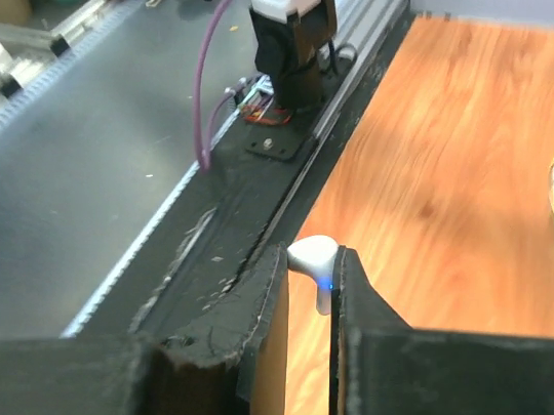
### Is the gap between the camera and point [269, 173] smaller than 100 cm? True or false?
true

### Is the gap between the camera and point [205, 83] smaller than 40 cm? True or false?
false

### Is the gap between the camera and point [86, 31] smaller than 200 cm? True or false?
true

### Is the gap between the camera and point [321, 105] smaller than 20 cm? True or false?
false

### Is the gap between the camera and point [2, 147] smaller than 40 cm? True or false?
false

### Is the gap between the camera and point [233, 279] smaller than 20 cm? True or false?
false

